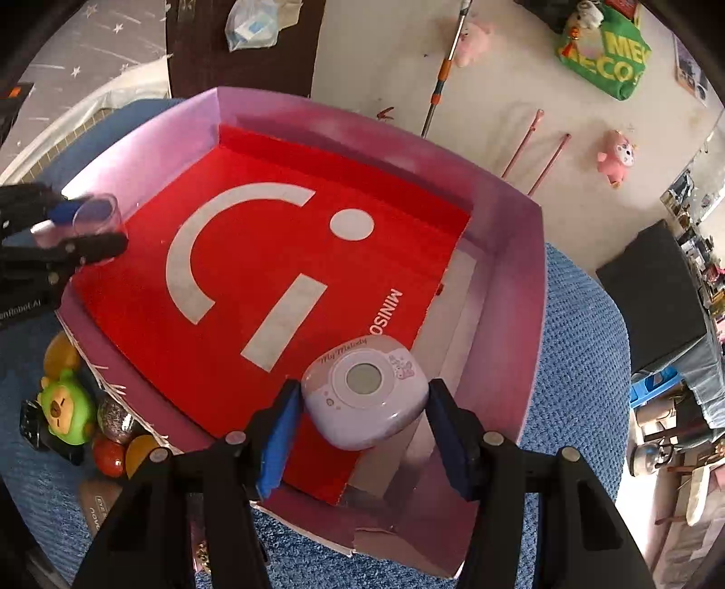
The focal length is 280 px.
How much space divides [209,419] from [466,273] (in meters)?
0.197

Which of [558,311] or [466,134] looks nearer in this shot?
[558,311]

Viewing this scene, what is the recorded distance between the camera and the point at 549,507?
0.050 m

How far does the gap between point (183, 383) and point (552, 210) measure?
4.651ft

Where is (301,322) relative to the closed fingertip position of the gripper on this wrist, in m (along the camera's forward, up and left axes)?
(0.028, 0.032, 0.037)

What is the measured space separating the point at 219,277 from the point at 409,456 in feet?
0.516

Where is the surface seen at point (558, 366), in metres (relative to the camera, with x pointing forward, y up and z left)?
(0.181, -0.042, -0.156)

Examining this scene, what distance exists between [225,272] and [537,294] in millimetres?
183

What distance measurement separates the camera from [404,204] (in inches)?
7.86

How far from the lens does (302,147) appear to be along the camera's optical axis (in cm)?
19.3

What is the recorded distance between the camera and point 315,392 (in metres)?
0.104

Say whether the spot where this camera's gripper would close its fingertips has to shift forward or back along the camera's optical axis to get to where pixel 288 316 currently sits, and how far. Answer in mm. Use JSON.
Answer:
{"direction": "forward", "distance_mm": 29}

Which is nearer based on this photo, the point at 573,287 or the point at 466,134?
the point at 573,287

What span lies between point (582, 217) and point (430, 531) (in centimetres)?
141.2

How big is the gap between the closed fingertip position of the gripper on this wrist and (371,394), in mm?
29

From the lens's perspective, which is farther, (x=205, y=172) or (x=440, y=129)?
(x=440, y=129)

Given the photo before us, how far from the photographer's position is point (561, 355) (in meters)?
0.186

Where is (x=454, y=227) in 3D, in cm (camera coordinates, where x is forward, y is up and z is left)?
(19.5, 6.6, -6.9)

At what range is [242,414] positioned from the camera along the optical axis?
0.129m

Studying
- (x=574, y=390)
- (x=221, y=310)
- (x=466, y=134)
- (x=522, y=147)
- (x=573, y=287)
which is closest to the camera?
(x=221, y=310)

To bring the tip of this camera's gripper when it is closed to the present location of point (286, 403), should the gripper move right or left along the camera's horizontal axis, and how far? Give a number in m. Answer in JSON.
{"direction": "left", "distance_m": 0.029}

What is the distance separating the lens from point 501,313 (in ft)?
0.504

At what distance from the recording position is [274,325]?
0.507 feet

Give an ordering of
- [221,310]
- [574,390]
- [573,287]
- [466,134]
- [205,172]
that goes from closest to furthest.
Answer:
[221,310], [574,390], [205,172], [573,287], [466,134]

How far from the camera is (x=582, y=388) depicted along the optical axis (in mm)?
176

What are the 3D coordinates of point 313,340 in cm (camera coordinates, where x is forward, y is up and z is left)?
(15.4, -1.5, 2.8)

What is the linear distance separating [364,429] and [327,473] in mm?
48
